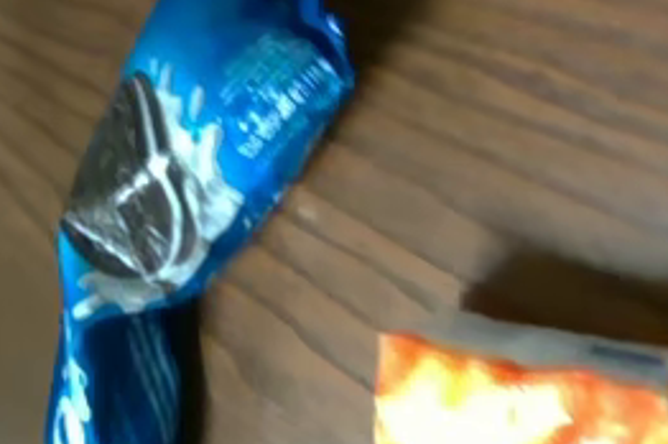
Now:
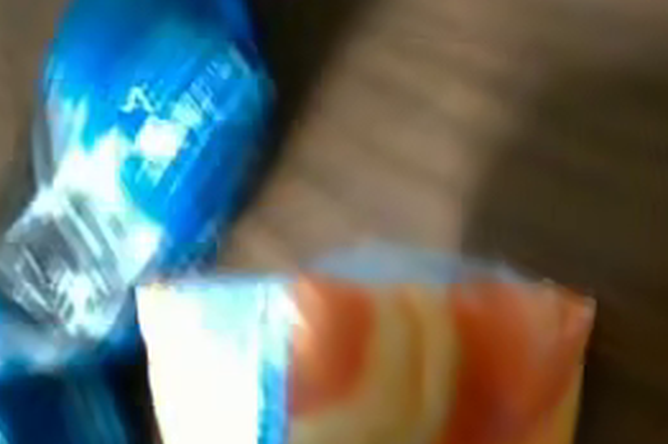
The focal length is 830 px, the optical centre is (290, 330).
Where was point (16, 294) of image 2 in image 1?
[107, 250]
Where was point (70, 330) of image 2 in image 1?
[155, 280]
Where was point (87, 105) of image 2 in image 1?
[200, 97]
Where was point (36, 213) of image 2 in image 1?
[140, 183]
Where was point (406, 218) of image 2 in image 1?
[450, 180]
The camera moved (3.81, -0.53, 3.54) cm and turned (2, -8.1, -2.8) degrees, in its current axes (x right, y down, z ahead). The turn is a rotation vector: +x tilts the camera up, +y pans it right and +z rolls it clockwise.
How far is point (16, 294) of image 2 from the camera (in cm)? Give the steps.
Same point in image 1: (107, 250)
Lens distortion: small
With the camera's turn undone = (107, 250) rotated by (-2, 8.1, 2.8) degrees = (231, 275)
Parallax in x = 231 - 16 = 215 px
Pixels from centre = 231 - 290 = -59 px
Depth = (focal length * move right - pixels from centre * move ahead) / parallax = (830 * 3.81 - (-59) * 3.54) / 215 = (3162.3 - (-208.86)) / 215 = 3371.16 / 215 = 15.7 cm
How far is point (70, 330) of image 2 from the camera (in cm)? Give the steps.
Same point in image 1: (155, 280)
Lens distortion: small
With the camera's turn undone = (155, 280) rotated by (-2, 8.1, 2.8) degrees = (275, 306)
Parallax in x = 275 - 70 = 205 px
Pixels from centre = 275 - 290 = -15 px
Depth = (focal length * move right - pixels from centre * move ahead) / parallax = (830 * 3.81 - (-15) * 3.54) / 205 = (3162.3 - (-53.1)) / 205 = 3215.4 / 205 = 15.7 cm
